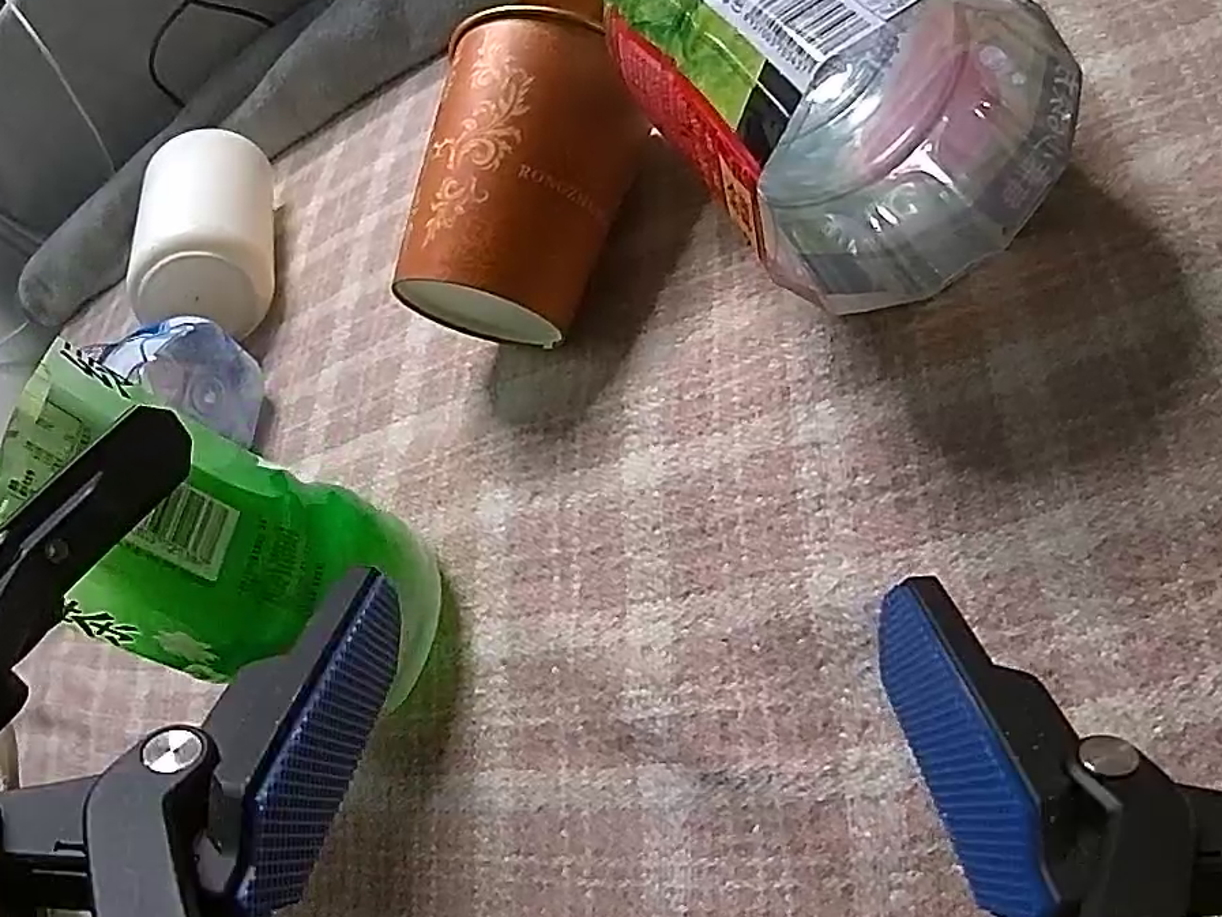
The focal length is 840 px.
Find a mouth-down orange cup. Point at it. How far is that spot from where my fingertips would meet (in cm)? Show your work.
Where the fingertips would meet: pixel (638, 601), depth ≈ 12.9 cm
Mouth-down orange cup: pixel (531, 162), depth ≈ 21.9 cm
Forward = object depth − fingertip depth = 21.9 − 12.9 = 9.0 cm
Right of the fingertips ≈ -2.8 cm
Down from the fingertips ≈ -9.2 cm
Straight-line distance = √(forward² + right² + down²) = √(9.0² + (-2.8)² + (-9.2)²) = 13.2 cm
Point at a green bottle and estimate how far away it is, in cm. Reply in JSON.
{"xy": [229, 568], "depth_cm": 16.4}
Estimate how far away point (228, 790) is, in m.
0.068
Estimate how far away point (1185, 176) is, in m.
0.164
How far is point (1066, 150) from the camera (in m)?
0.166
